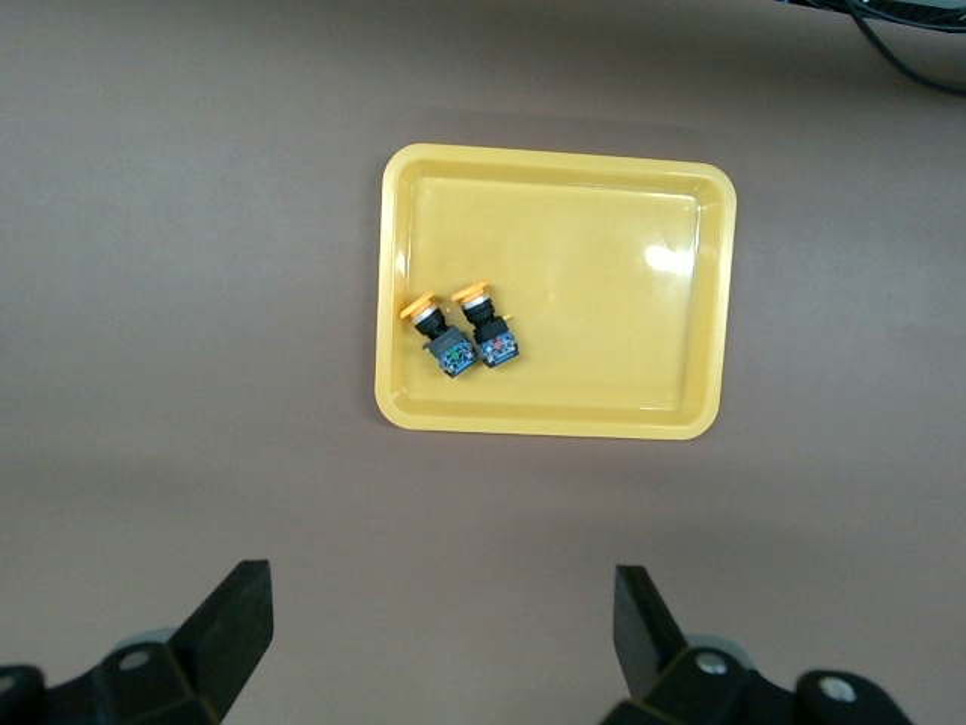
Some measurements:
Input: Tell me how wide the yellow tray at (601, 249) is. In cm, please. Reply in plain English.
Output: Side to side, the width of the yellow tray at (601, 249) is about 33.9 cm.
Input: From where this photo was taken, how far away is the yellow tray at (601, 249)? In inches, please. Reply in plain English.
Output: The yellow tray at (601, 249) lies at roughly 22.8 in from the camera.
